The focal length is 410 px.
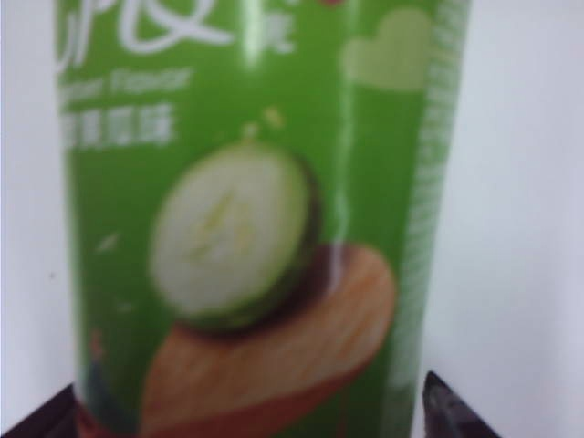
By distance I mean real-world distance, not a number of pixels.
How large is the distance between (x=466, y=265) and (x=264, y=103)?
0.09 m

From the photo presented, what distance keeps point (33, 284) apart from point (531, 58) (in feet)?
0.52

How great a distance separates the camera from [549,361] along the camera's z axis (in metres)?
0.12

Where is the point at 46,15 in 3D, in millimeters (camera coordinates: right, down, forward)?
(-71, -57, 115)

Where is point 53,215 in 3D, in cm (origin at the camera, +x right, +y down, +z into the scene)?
(-7.6, -0.1, 12.8)

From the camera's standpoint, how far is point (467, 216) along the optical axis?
0.372ft

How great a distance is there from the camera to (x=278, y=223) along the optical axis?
54 millimetres

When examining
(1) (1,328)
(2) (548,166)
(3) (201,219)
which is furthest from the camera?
(1) (1,328)

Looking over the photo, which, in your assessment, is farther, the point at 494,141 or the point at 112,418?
the point at 494,141

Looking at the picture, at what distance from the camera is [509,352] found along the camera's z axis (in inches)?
4.73

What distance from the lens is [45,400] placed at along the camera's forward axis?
0.14m

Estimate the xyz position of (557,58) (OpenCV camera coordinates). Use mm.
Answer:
(64, -40, 103)

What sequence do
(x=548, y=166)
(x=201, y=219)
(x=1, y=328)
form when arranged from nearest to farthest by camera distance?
(x=201, y=219) → (x=548, y=166) → (x=1, y=328)

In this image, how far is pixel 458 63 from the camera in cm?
10.3

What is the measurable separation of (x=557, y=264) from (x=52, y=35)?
153 millimetres

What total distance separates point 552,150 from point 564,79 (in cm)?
1.7

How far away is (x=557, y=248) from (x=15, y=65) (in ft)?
0.53

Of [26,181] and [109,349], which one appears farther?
[26,181]

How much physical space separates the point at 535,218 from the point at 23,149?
0.15 meters

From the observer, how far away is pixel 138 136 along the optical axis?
0.05m

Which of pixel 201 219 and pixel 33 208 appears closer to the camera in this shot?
pixel 201 219

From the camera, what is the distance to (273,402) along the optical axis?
2.33 inches

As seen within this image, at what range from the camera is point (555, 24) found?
0.333 ft
